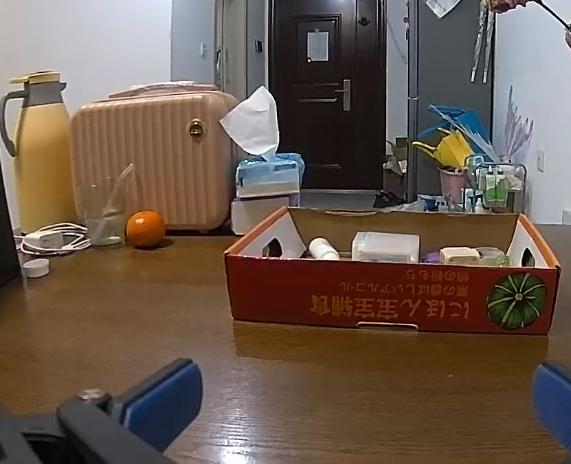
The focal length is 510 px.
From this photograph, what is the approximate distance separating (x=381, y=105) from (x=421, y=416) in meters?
4.759

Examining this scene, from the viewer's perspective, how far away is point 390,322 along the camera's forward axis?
0.478m

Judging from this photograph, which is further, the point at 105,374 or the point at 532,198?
the point at 532,198

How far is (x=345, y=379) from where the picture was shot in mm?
403

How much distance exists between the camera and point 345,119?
194.20 inches

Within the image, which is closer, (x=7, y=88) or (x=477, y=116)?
(x=477, y=116)

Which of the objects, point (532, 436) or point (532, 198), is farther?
point (532, 198)

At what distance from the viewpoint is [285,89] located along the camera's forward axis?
4.975m

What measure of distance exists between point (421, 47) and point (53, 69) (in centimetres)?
242.8

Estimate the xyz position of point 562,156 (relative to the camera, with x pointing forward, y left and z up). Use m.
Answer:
(1.677, -1.011, 0.288)

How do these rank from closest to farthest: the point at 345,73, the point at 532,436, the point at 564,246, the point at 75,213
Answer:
the point at 532,436
the point at 564,246
the point at 75,213
the point at 345,73

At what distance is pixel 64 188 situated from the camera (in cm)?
92.3

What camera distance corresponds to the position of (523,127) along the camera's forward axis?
2.215 meters

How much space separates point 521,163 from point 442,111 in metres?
0.688

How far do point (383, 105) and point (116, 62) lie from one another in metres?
2.744

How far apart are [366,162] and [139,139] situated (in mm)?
4317

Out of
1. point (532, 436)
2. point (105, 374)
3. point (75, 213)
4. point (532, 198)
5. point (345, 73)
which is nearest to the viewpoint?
point (532, 436)

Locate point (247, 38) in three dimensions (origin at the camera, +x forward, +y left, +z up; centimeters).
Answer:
(437.2, 38.7, 172.9)

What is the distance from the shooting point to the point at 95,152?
849 millimetres

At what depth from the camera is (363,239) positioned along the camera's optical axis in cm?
64.4

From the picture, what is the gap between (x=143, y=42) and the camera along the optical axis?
2920mm

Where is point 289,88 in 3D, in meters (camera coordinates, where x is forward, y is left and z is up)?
(4.962, -0.015, 1.422)

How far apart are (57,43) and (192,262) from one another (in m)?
3.000
